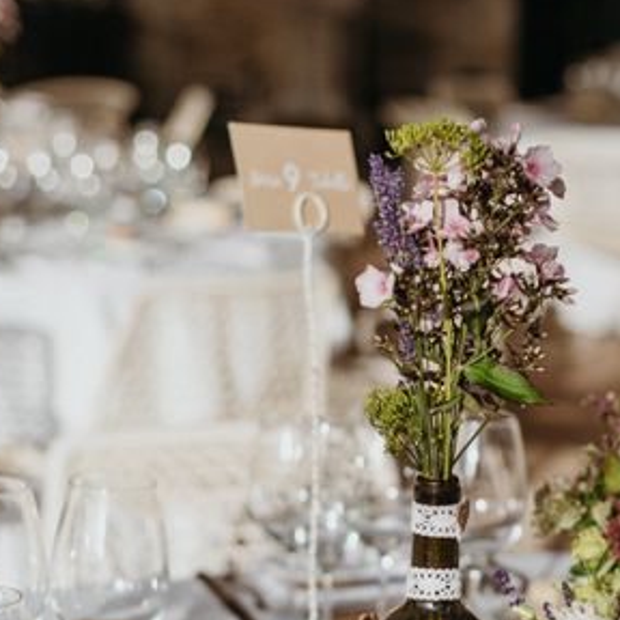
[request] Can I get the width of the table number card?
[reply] 0.3 ft
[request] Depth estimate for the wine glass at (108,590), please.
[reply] 6.5 ft
